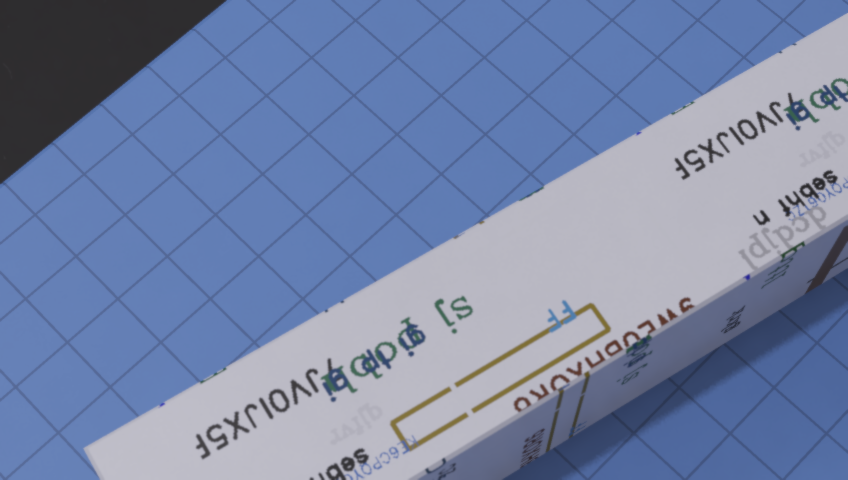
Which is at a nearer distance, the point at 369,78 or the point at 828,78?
the point at 828,78

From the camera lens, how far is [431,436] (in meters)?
0.31

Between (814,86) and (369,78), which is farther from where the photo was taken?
(369,78)

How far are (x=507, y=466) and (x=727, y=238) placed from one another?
6.9 centimetres

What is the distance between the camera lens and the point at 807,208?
1.073ft

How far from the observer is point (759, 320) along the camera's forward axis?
363 mm

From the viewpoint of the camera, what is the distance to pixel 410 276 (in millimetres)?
322

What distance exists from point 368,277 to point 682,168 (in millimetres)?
82

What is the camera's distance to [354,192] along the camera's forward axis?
0.38 m

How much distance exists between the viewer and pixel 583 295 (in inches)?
12.58

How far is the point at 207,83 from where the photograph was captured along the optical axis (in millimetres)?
391

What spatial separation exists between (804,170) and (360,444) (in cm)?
11.1

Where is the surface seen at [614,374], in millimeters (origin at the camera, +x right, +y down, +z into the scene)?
(40, 28, 325)

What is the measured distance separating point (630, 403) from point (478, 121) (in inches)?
3.17

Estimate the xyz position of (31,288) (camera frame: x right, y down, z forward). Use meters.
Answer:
(-0.093, 0.012, 0.369)

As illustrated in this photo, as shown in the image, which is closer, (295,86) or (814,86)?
(814,86)

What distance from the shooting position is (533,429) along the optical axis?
32.6 cm

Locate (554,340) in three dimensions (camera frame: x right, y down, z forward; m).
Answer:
(0.026, 0.020, 0.316)

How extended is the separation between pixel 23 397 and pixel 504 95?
13.7cm

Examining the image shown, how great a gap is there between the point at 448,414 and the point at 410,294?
27 millimetres

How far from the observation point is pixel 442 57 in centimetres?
39.4
